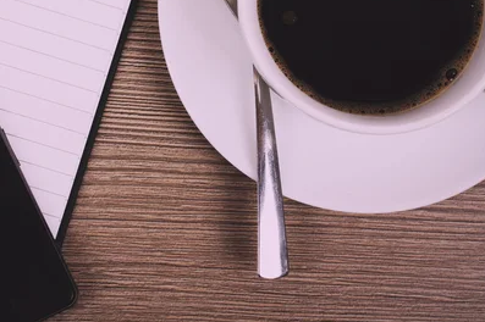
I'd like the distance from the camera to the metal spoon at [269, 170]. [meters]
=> Roughly 0.260 meters.
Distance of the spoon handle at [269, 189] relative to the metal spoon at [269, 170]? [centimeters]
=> Roughly 0.7 centimeters.
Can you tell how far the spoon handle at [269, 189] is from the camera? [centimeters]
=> Roughly 26.0 centimeters.
